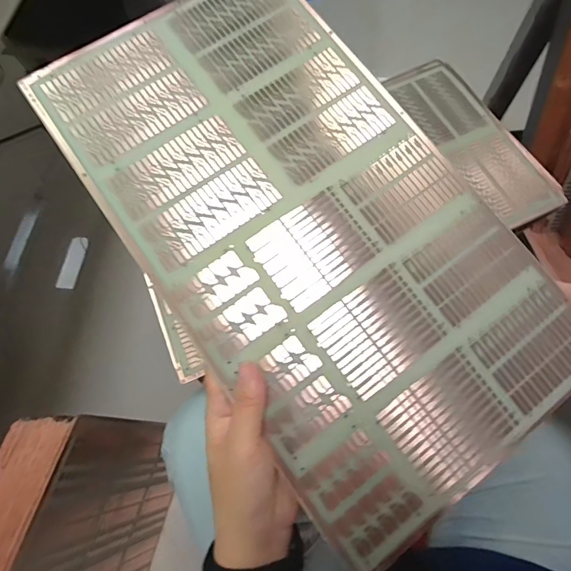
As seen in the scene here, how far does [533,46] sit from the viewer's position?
58.9cm

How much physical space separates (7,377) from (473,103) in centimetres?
103.2

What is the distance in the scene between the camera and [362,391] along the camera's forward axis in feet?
0.931

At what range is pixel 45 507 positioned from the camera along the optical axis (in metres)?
0.479

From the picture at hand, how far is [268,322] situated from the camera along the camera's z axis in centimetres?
29.7

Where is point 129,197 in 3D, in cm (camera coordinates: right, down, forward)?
(-12.0, -7.0, 31.6)

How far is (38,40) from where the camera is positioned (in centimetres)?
102.2

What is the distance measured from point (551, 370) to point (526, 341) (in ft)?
0.086

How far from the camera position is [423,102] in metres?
0.485

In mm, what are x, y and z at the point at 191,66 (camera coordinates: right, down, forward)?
(-79, -189, 337)

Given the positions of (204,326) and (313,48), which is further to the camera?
(313,48)

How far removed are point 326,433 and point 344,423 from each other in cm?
1.4

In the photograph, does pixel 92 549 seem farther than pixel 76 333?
No

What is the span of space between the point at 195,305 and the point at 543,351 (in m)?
0.263

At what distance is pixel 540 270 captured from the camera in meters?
0.296

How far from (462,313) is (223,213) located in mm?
201

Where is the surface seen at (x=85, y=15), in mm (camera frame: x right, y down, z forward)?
(-470, -643, 947)

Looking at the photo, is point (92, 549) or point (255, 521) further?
point (92, 549)

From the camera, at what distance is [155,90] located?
0.335m

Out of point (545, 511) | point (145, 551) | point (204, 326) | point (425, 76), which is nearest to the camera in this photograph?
point (204, 326)

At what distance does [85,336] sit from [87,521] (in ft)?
1.847

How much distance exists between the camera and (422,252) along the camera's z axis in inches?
11.90

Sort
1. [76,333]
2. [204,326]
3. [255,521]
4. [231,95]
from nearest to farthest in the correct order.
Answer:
[255,521] < [204,326] < [231,95] < [76,333]
